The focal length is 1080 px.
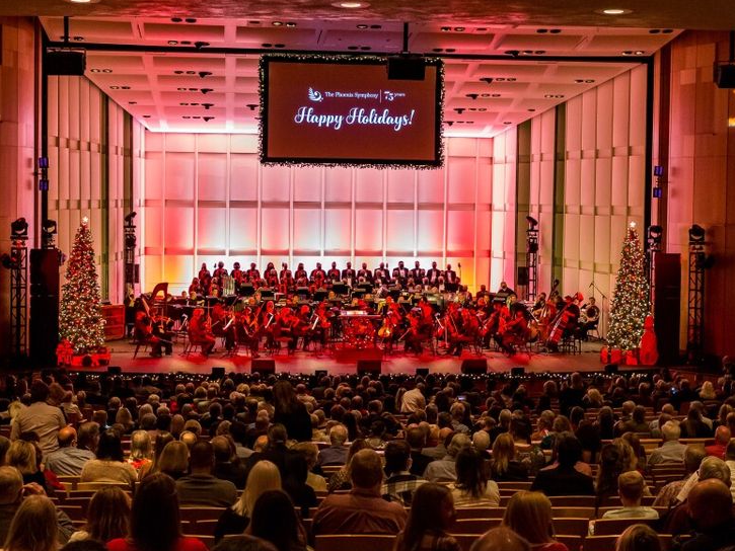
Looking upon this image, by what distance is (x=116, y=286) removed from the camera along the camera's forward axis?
84.7 ft

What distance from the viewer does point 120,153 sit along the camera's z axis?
26.0 m

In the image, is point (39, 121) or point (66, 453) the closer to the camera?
point (66, 453)

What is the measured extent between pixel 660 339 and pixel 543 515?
15.3m

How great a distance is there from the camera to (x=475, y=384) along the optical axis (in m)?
14.1

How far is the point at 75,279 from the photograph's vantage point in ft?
60.7

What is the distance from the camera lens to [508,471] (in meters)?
6.99

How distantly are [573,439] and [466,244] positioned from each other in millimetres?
24303

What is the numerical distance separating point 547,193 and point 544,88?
3.27 metres

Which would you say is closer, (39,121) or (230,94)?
(39,121)

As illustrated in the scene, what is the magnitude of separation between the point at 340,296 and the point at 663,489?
1569 cm

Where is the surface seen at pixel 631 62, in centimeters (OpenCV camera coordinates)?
(503, -407, 2039)

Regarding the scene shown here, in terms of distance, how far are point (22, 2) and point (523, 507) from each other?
6798 mm

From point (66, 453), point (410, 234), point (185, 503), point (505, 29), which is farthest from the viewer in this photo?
point (410, 234)

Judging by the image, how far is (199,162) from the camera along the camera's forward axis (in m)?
29.6

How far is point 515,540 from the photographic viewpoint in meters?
2.50

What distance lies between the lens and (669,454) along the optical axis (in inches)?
307

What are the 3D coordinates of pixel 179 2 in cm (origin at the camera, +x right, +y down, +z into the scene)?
(-161, -234, 914)

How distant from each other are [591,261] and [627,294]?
4.28 m

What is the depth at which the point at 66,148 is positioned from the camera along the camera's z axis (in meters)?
21.2

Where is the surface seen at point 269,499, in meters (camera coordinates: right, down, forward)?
(-0.32, 0.74, 3.58)

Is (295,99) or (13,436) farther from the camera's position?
(295,99)

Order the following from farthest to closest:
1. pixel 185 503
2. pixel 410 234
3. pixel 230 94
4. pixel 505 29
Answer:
1. pixel 410 234
2. pixel 230 94
3. pixel 505 29
4. pixel 185 503
